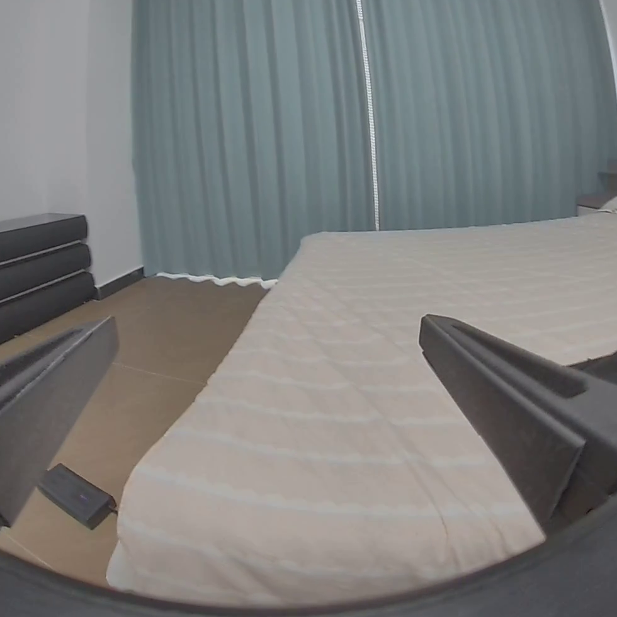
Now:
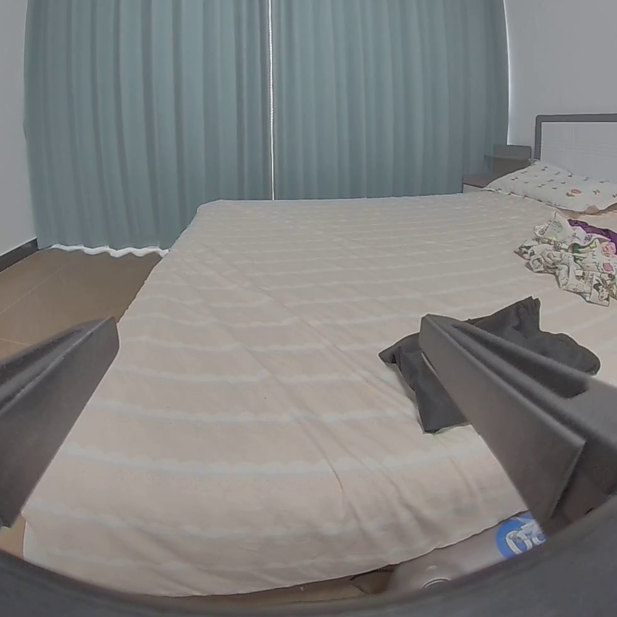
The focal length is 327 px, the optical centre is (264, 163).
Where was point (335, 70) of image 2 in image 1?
[435, 93]
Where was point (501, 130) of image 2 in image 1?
[614, 143]
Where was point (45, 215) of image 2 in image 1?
[152, 245]
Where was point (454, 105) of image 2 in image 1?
[562, 120]
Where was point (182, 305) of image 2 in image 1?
[291, 340]
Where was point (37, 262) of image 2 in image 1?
[143, 289]
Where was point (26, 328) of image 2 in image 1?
[131, 351]
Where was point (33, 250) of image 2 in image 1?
[139, 278]
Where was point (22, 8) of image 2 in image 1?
[126, 54]
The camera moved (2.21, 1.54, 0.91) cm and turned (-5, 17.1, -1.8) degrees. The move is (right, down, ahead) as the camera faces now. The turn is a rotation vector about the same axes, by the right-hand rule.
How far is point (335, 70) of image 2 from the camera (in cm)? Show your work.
In image 1: (435, 93)
Lens distortion: too large to triangulate
Estimated depth ≈ 192.3 cm
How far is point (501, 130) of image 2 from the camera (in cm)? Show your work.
In image 1: (614, 143)
Lens distortion: too large to triangulate
Estimated depth ≈ 199.6 cm
